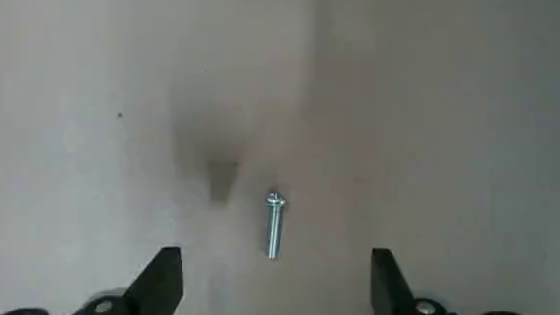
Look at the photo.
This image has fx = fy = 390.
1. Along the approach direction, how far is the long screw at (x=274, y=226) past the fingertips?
Roughly 1.2 in ahead of the tips.
